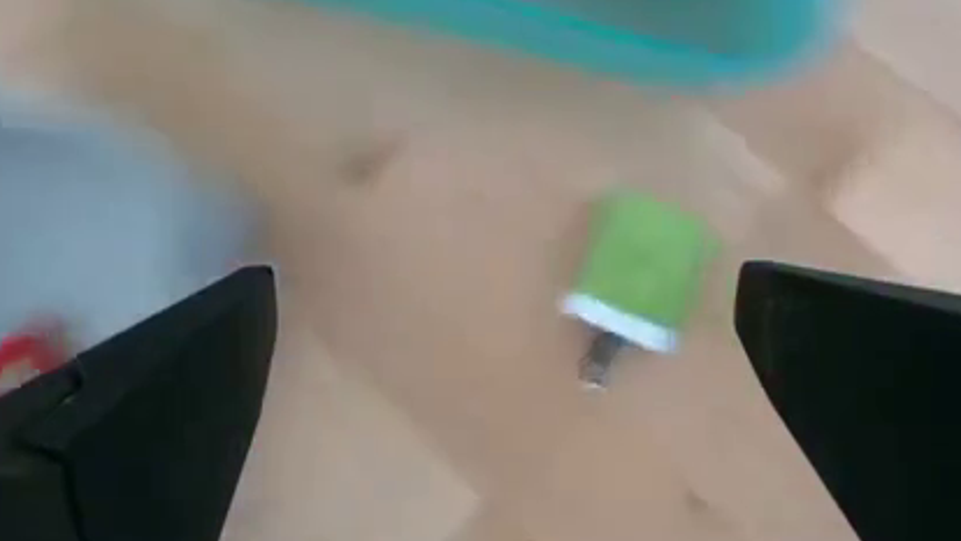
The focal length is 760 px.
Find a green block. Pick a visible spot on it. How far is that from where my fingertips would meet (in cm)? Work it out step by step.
Where the fingertips would meet: at (518, 300), depth ≈ 10.9 cm
Green block: at (639, 272), depth ≈ 21.3 cm
Forward = object depth - fingertip depth = 21.3 - 10.9 = 10.4 cm
Right of the fingertips ≈ 4.4 cm
Down from the fingertips ≈ 1.0 cm
Total distance = sqrt(forward^2 + right^2 + down^2) = sqrt(10.4^2 + 4.4^2 + 1.0^2) = 11.3 cm
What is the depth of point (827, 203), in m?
0.24
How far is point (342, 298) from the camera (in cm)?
25.3
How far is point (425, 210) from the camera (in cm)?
25.3
